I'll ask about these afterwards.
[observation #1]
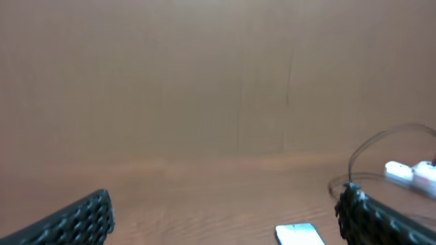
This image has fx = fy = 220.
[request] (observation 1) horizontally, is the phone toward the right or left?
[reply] right
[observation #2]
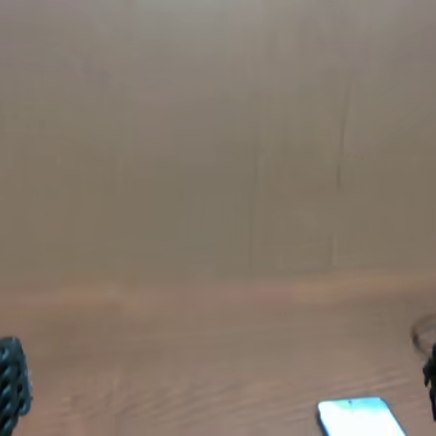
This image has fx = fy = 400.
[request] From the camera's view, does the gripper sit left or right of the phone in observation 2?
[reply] left
